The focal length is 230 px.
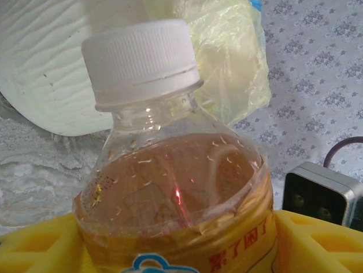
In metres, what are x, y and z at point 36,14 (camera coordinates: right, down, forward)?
(-0.146, -0.122, 0.227)

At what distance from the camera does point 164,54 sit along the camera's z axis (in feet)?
0.24

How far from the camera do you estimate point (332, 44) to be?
1.974 ft

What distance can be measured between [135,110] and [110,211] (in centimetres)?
3.4

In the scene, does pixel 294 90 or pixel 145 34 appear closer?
pixel 145 34

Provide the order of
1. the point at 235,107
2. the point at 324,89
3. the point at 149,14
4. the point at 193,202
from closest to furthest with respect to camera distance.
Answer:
the point at 193,202, the point at 149,14, the point at 235,107, the point at 324,89

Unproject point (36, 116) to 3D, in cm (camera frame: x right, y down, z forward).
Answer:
(-18.5, -2.6, 29.0)

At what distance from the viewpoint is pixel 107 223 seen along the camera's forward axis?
6.2 centimetres

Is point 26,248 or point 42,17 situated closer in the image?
point 26,248

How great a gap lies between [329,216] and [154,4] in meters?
0.19

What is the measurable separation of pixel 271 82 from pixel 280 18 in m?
0.18

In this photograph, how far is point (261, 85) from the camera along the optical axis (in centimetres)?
20.7

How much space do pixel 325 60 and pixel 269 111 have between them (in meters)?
0.20

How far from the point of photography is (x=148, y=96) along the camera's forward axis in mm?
75

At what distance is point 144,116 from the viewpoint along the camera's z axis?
0.08 meters

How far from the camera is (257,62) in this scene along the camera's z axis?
7.38 inches

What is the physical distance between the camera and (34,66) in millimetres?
243
